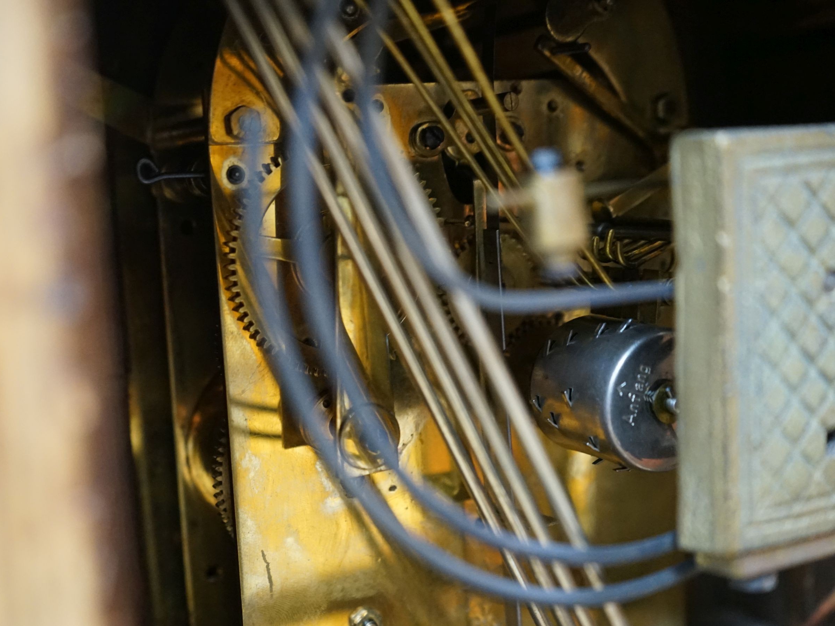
**How far back from the lens is the small brass gear at pixel (235, 265)?**
32 cm.

**Check: the wire hook at pixel (156, 176) nearer than 50 cm to camera?**
Yes.

**Depth reading at pixel (121, 18)?**
39 cm.

**Where along the depth axis is pixel (727, 546), counting from the camera?**
24 cm.

**For the log: distance between the wire hook at pixel (156, 176) and the small brass gear at pixel (235, 265)?**
6 cm.

**Order pixel (118, 499) and pixel (162, 523) by distance to the camera: which is closest?**
Pixel (118, 499).

